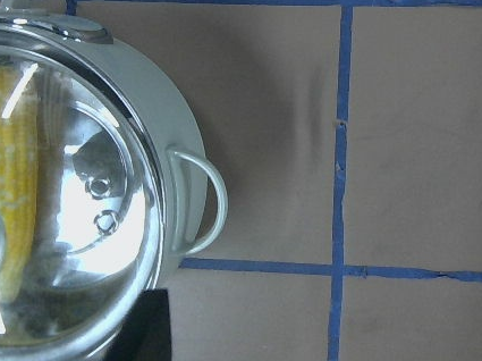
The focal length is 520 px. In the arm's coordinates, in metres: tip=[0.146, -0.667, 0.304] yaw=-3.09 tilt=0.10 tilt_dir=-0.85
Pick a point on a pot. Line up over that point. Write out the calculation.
Pot: pixel (67, 171)
Where the gripper would land: (325, 167)
Gap right in the picture ≈ -0.208 m
Gap up in the picture ≈ 0.006 m
Picture right, in the arm's axes = (cos(yaw), sin(yaw)) = (cos(-3.09), sin(-3.09)) = (-0.999, -0.052)
Picture up, in the arm's axes = (-sin(yaw), cos(yaw)) = (0.052, -0.999)
Move = gap right · picture right + gap up · picture up = -0.208 · (-0.999, -0.052) + 0.006 · (0.052, -0.999) = (0.208, 0.005) m
New position = tip + move = (0.146, -0.667) + (0.208, 0.005) = (0.354, -0.662) m
Distance to move = √(0.208² + 0.005²) = 0.208 m
Already lined up (within 0.02 m)? 0.208 ≥ 0.02, so no
